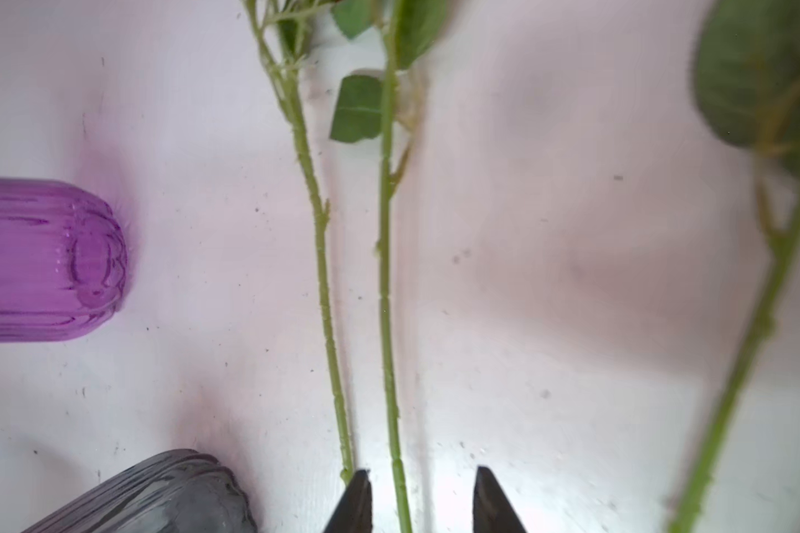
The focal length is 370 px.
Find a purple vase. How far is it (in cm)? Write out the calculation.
Location: (13, 248)
Edges: (15, 180), (15, 341)
Size in pixels = 341 - 180 = 161 px
Real size ≈ 9.7 cm
Distance = focal length × real size / size in pixels = 370 × 9.7 / 161 = 22.3 cm
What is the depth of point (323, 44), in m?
0.192
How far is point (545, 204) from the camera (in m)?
0.147
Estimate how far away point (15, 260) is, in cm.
21.8
